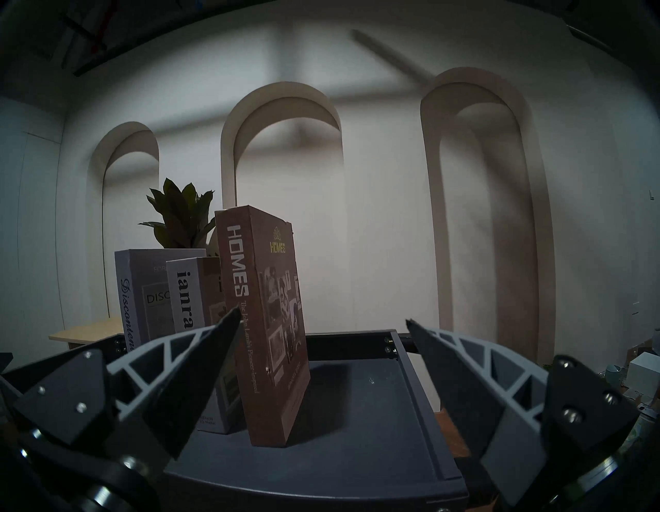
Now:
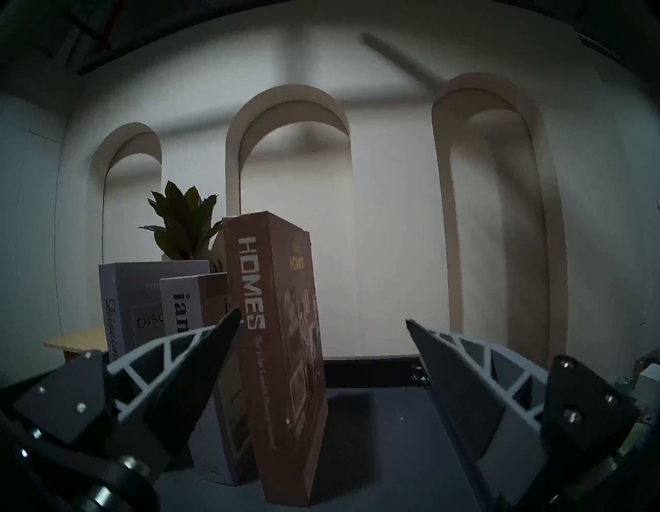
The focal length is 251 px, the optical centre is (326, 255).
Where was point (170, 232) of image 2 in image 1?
[169, 228]
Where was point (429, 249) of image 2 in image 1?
[418, 240]
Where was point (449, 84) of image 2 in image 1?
[437, 79]
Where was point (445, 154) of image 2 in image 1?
[433, 148]
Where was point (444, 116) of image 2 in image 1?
[433, 111]
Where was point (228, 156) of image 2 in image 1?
[223, 153]
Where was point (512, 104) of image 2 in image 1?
[501, 98]
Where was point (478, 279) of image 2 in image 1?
[466, 269]
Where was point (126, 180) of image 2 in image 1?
[125, 177]
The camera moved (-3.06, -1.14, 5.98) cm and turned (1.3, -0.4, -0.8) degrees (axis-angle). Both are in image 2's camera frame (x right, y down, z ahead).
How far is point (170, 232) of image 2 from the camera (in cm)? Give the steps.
Same point in image 1: (169, 228)
Lens distortion: too large to triangulate
Estimated depth ≈ 128.1 cm
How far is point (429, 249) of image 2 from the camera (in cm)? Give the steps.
Same point in image 1: (418, 240)
Lens distortion: small
Without the rotation = (418, 240) rotated by (-1.3, 0.4, 0.8) degrees = (420, 247)
Disparity in x = 420 - 429 = -9 px, too small to triangulate
Estimated depth ≈ 139.6 cm
